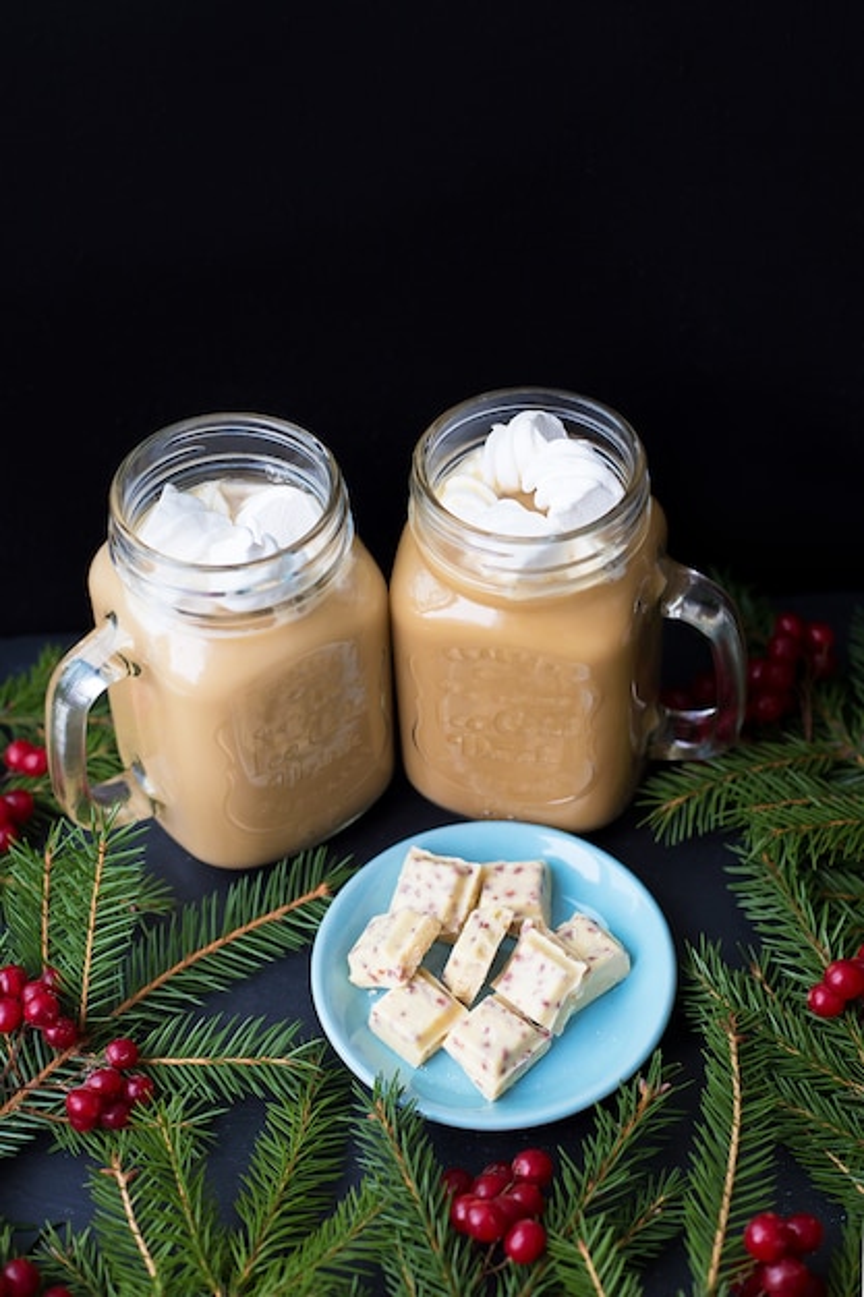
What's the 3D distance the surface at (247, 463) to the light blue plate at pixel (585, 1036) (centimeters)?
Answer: 21.2 centimeters
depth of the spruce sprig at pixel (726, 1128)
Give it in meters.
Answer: 0.797 meters
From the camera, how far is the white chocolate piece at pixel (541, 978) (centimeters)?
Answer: 82.9 centimeters
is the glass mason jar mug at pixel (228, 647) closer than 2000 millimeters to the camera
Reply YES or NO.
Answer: YES
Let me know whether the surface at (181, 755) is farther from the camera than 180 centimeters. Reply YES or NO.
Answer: NO
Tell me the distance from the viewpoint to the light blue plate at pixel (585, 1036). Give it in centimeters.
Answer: 83.6 centimeters
